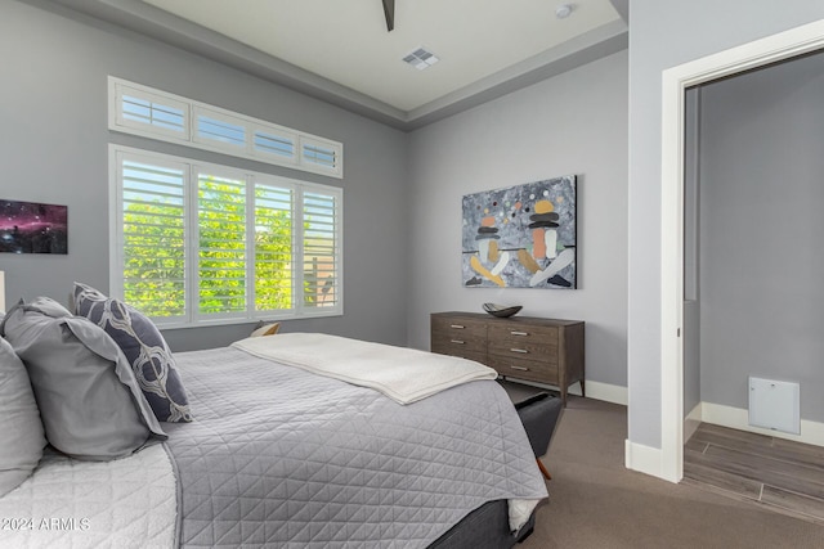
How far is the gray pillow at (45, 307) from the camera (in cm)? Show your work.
Endpoints: (23, 300), (72, 317)
True size ≈ 16.0 cm
Size in pixels = √((72 − 23)² + (317 − 300)²) = 52 px
Focal length ≈ 410 px
Distance from the camera = focal length × true size ÷ size in pixels = 410 × 16.0 ÷ 52 = 126.2 cm
